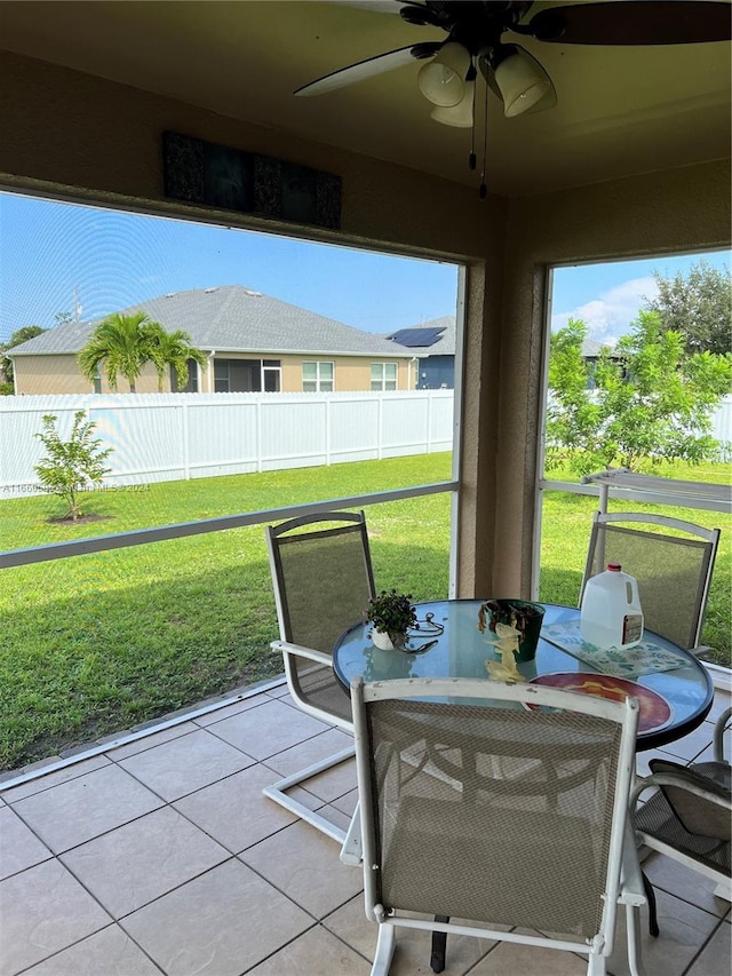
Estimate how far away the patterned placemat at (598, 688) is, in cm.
176.3
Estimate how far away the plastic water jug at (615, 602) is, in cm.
204.7
